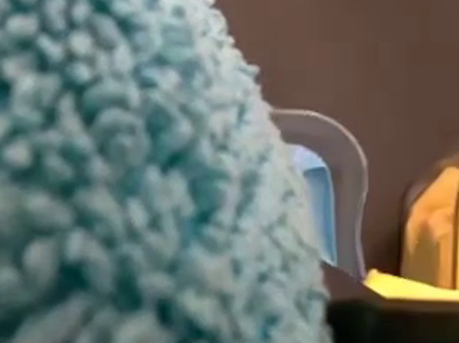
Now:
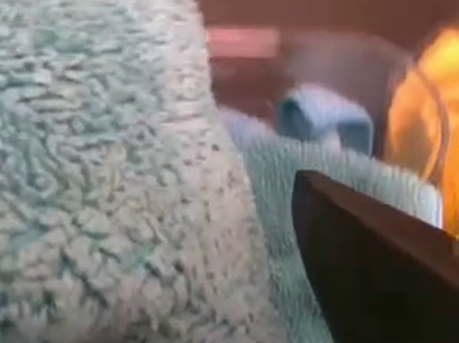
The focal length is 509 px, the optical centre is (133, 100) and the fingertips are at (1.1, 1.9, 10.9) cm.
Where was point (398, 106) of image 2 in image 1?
[414, 220]
